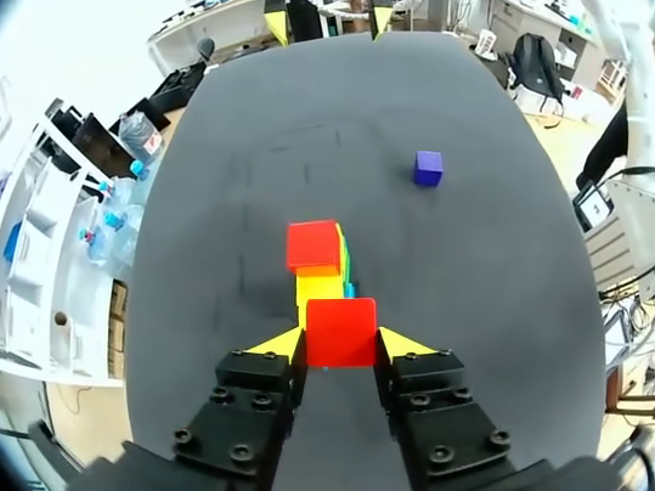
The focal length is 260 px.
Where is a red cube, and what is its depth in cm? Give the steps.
Pixel: (340, 328)
Edge pixels: (306, 334), (376, 332)
Size in pixels = sqrt((376 - 306)**2 + (334 - 332)**2) = 70 px
True size ~ 3.0 cm
Depth = focal length * true size / size in pixels = 260 * 3.0 / 70 = 11.1 cm
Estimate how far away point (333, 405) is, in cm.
21.5
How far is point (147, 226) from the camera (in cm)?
33.7
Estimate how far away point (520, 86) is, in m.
1.179
